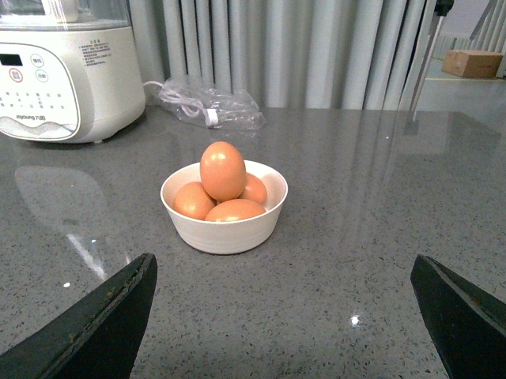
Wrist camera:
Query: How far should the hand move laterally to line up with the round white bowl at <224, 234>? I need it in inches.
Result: 1.3 to the left
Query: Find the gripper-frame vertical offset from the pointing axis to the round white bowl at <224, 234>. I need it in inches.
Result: 3.5 down
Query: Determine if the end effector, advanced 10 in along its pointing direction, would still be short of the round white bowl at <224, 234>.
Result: no
